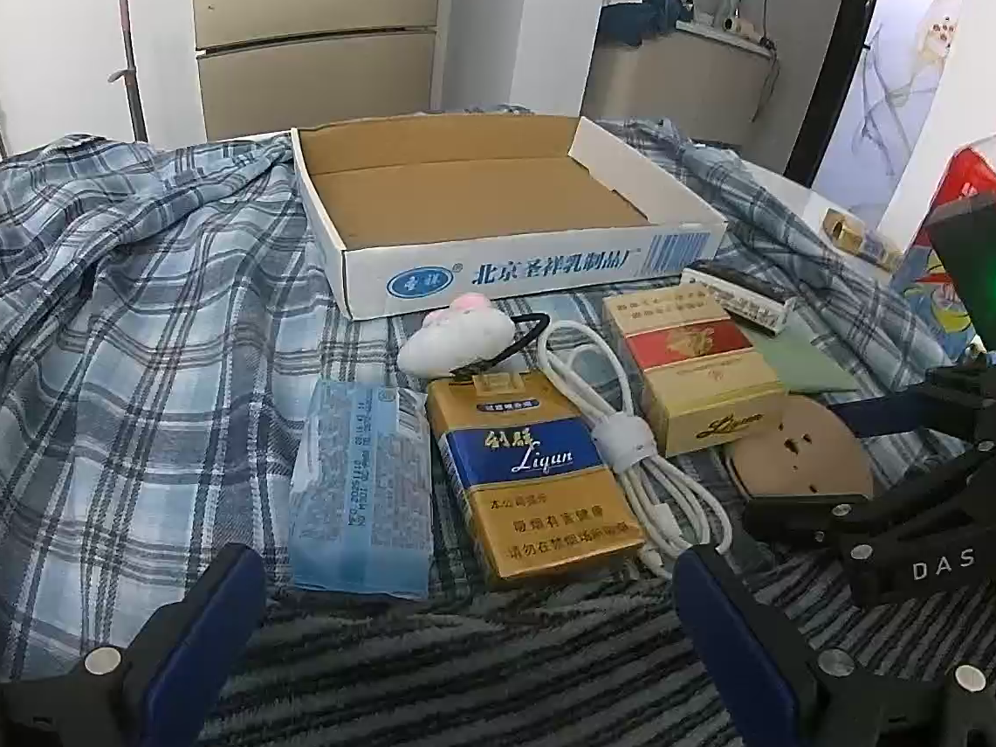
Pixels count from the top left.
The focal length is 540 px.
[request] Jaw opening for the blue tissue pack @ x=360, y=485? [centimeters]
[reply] 4.3 cm
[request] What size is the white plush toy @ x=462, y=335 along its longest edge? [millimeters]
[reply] 45 mm
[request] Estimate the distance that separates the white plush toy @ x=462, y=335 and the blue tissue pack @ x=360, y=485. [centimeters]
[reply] 7.3 cm
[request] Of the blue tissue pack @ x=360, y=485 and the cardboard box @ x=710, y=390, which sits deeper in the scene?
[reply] The cardboard box
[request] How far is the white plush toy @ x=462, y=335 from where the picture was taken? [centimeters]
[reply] 19.9 cm
